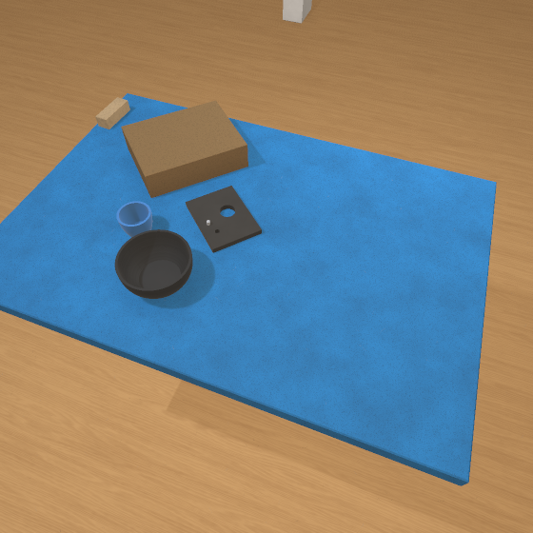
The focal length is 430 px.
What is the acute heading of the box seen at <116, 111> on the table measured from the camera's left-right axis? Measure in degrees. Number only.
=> 66
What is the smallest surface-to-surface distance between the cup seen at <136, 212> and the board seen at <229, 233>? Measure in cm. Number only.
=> 6.7
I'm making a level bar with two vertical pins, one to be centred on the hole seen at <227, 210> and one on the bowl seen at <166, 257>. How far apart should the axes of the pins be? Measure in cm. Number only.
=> 16.9
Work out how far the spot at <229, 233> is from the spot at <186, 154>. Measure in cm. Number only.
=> 17.6
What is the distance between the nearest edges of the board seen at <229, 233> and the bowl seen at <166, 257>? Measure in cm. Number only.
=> 4.4
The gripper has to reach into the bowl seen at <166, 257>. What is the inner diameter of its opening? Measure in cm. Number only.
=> 10.7
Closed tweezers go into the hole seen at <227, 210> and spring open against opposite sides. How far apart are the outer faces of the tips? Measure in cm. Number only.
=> 2.8
